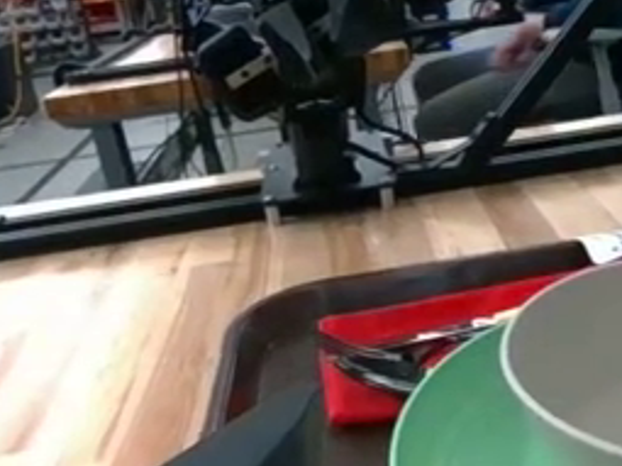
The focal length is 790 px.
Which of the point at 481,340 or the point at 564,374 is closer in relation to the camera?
the point at 564,374

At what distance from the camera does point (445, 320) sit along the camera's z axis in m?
0.49

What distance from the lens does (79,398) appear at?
50.7 cm

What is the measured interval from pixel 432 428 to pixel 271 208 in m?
0.42

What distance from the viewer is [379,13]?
55.5cm

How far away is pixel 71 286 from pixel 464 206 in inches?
13.43

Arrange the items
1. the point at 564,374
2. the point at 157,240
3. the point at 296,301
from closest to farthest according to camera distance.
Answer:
the point at 564,374
the point at 296,301
the point at 157,240

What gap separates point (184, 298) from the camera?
2.042ft

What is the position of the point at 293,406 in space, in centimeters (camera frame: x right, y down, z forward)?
(-0.2, 2.2, 9.8)

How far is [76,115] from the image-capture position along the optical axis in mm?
1747

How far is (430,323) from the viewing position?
0.49 metres

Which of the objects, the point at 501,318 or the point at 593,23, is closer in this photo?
the point at 501,318

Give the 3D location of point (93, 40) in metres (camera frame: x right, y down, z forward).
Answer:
(-1.286, -1.163, 5.191)

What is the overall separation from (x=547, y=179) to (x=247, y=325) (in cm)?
35.9

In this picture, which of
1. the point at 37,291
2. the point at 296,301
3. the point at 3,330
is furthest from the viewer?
the point at 37,291

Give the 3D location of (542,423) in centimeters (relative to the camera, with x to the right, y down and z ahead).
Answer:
(8.2, 6.7, 26.7)

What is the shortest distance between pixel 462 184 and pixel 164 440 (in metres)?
0.41

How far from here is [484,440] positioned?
352 millimetres

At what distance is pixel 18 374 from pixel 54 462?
0.412 ft

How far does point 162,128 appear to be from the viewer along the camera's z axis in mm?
2223

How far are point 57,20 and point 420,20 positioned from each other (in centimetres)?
490.5

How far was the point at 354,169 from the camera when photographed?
0.76 metres

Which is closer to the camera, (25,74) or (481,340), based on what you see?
(481,340)
